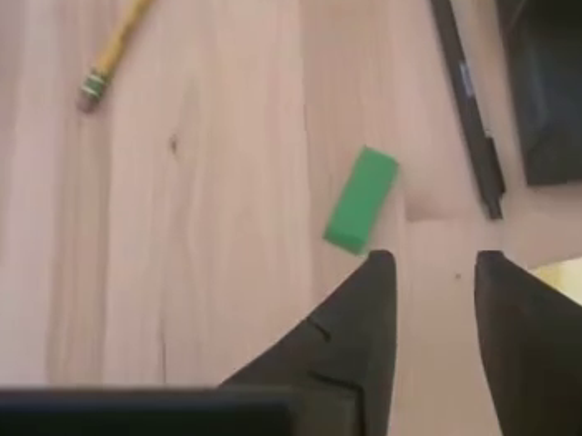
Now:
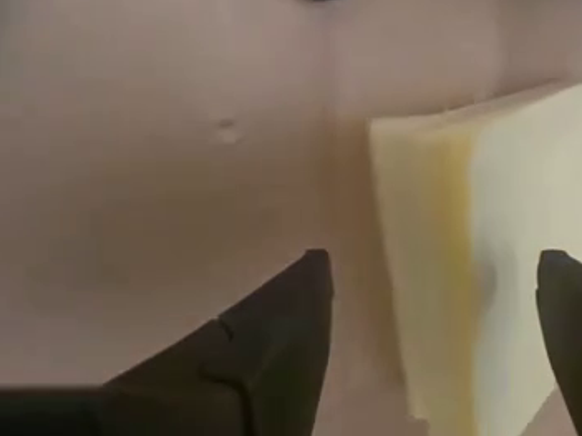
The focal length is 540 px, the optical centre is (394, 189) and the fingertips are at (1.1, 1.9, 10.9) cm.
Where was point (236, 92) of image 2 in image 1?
[462, 261]
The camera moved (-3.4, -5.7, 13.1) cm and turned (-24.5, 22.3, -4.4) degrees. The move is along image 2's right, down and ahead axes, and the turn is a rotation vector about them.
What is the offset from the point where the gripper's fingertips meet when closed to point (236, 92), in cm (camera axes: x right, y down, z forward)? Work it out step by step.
Same point in image 1: (462, 261)
Lens distortion: small
With the camera's turn undone = (462, 261) rotated by (24.5, -22.3, 4.4) degrees = (247, 17)
Shift in y = 17 - 92 = -75 px
Pixels from centre = 17 - 189 = -172 px
Depth = (focal length * move down - pixels from centre * move ahead) / shift = (540 * (-5.7) - (-172) * 13.1) / (-75) = (-3078 - (-2253.2)) / (-75) = -824.8 / (-75) = 11.0 cm
Right of the camera = (x - centre x) * depth / focal length = (236 - 394) * 11.0 / 540 = -3.2 cm
Down from the camera = (y - centre y) * depth / focal length = (92 - 189) * 11.0 / 540 = -2.0 cm
Offset = (right, down, depth) - fingertips = (-3.2, -2.0, 11.0) - (1.1, 1.9, 10.9) = (-4.3, -3.9, 0.1) cm
Would the fingertips close on that exact spot? no
